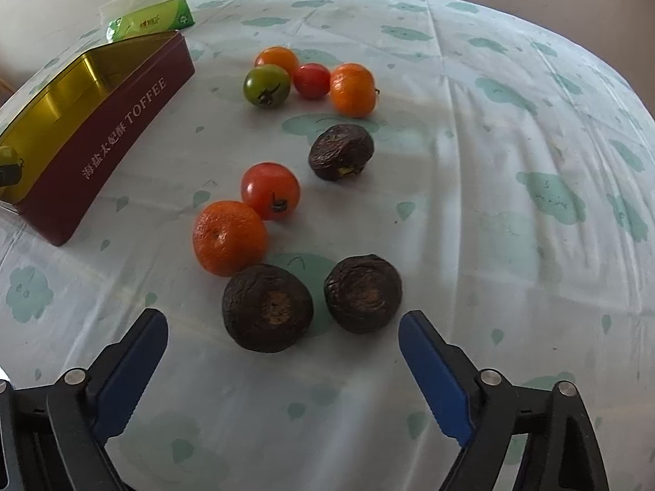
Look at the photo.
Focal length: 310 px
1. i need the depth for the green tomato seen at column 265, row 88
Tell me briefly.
The camera is 21.1 centimeters from the green tomato seen at column 265, row 88.
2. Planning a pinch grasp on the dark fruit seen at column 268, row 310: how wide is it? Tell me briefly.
I'd estimate 3.9 centimeters.
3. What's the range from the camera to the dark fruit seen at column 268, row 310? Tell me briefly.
12.3 centimeters from the camera.
